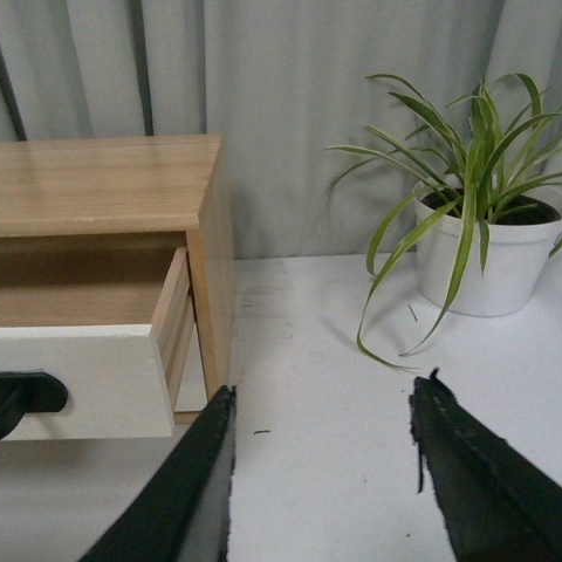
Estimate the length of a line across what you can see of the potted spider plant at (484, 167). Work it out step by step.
True span ≈ 28.7 cm
Opposite edges: (482, 81), (489, 315)
Span in the image = √((489 - 482)² + (315 - 81)²) = 234 px
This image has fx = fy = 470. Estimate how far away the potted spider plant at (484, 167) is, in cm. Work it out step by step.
Distance from the camera = focal length · true span / span in the image = 470 · 28.7 / 234 = 57.6 cm
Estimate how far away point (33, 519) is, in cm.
36.3
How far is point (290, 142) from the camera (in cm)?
61.4
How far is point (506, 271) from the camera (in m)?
0.525
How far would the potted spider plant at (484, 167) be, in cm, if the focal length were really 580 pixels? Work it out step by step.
Distance from the camera = focal length · true span / span in the image = 580 · 28.7 / 234 = 71.1 cm
